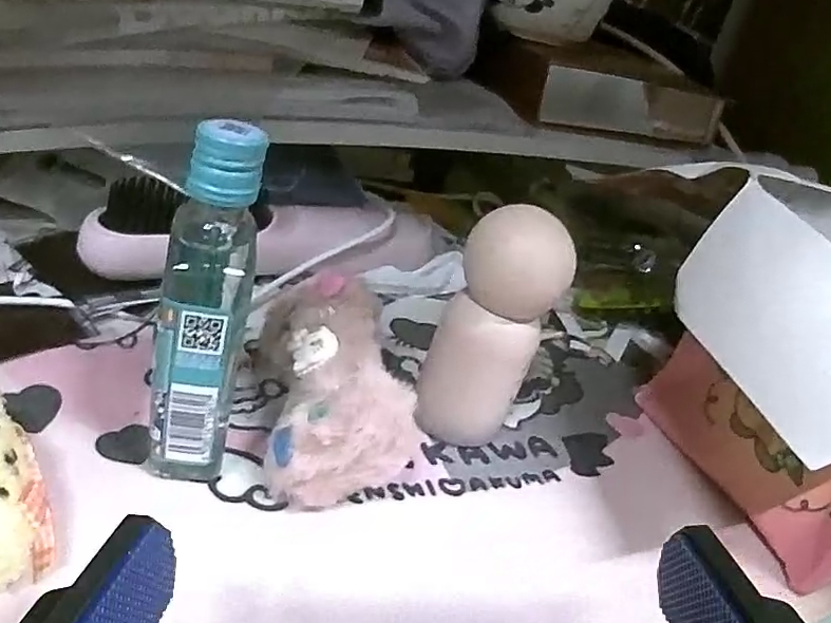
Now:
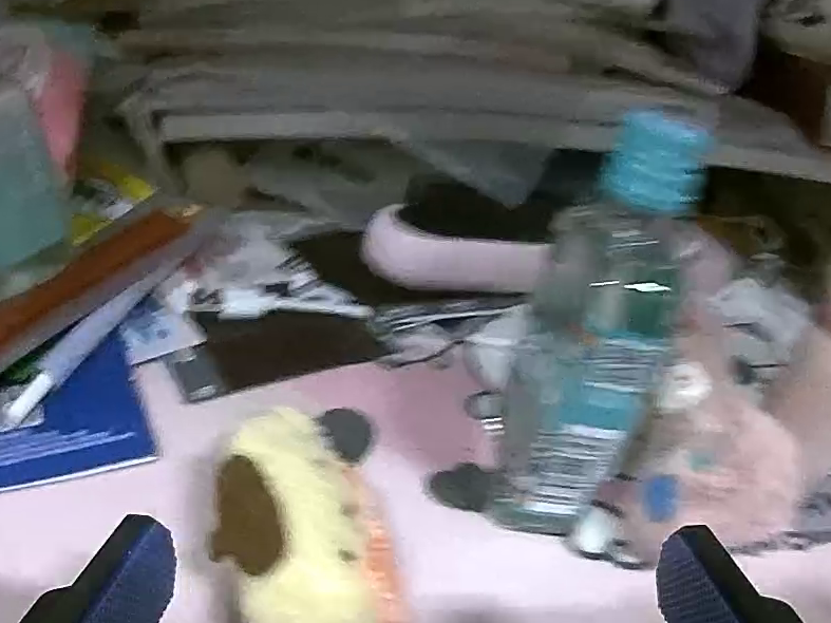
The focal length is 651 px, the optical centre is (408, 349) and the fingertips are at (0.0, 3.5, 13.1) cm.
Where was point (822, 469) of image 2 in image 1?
[484, 421]
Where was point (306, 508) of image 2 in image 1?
out of view
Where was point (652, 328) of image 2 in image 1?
[215, 300]
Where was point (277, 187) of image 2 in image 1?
[20, 195]
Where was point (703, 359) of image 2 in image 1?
[340, 325]
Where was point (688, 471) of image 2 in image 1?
[305, 423]
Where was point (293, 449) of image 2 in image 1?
out of view
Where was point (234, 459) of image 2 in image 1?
out of view
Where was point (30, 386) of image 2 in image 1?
out of view
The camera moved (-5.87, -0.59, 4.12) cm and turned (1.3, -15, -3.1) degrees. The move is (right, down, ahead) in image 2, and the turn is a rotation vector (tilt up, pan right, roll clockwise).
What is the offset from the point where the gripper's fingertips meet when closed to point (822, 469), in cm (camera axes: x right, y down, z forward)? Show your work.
Same point in image 1: (484, 421)
Lens distortion: too large to triangulate
Depth: about 20.3 cm
Right of the camera: about 15.3 cm
Down from the camera: about 4.5 cm
Offset = (right, down, depth) - fingertips = (15.3, 4.5, 20.3) - (0.0, 3.5, 13.1) = (15.3, 1.0, 7.2) cm
Is that point where the fingertips would close? no
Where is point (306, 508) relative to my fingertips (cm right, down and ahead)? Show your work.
Same point in image 1: out of view, so can't triangulate
Depth: about 13.7 cm
Right of the camera: about -2.2 cm
Down from the camera: about 3.5 cm
Offset = (right, down, depth) - fingertips = (-2.2, 3.5, 13.7) - (0.0, 3.5, 13.1) = (-2.2, 0.0, 0.6) cm
Is that point where the fingertips would close? maybe
